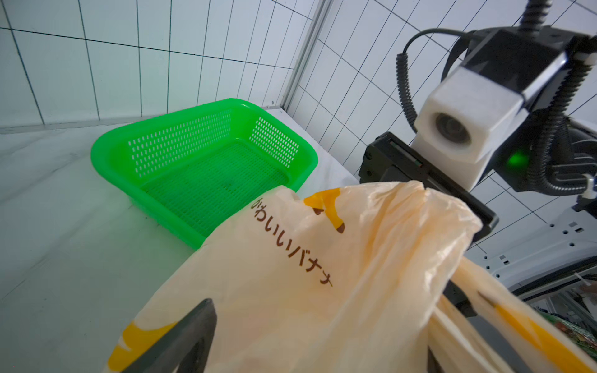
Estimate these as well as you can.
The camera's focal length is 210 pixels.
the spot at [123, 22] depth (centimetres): 37.2
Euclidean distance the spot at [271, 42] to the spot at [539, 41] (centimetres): 68.9
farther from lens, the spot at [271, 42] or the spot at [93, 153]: spot at [271, 42]
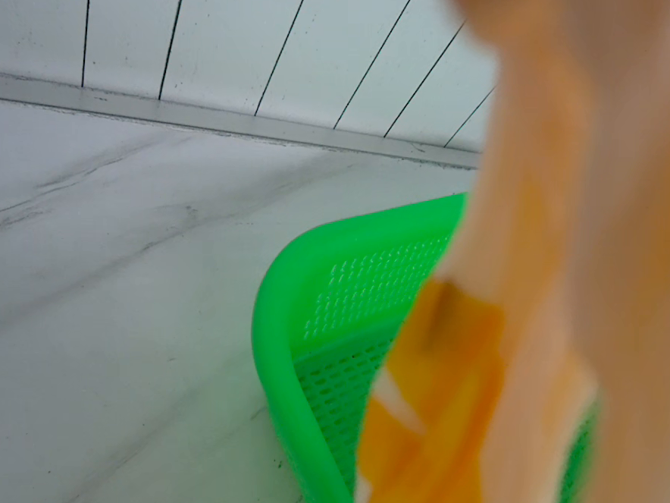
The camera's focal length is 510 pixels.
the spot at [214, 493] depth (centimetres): 26.4
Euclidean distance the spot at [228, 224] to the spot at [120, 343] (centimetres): 10.7
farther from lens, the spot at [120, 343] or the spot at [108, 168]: spot at [108, 168]
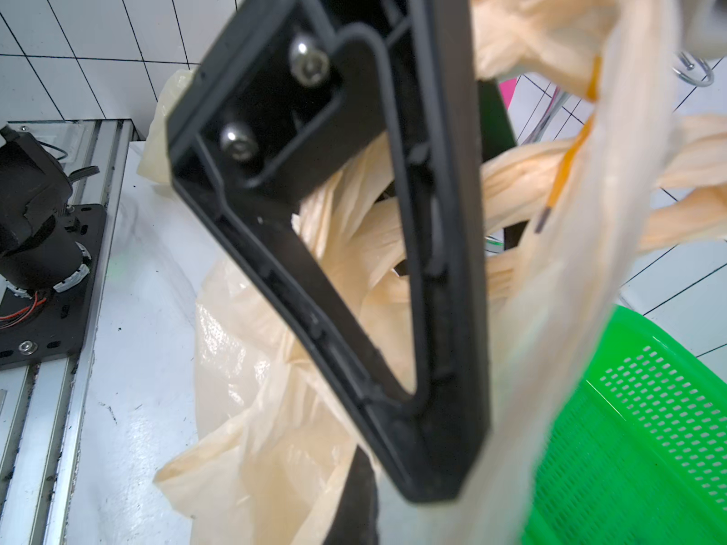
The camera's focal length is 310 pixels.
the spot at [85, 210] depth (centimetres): 40.7
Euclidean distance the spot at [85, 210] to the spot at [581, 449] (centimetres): 65.5
